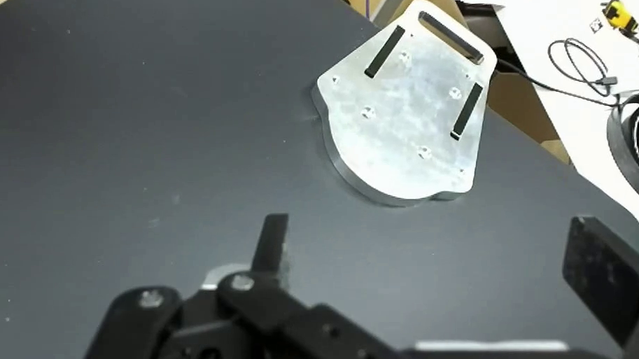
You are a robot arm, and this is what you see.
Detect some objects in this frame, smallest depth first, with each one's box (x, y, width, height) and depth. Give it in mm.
cardboard box: [487, 73, 83, 91], 744 mm
black cable: [547, 38, 70, 59], 764 mm

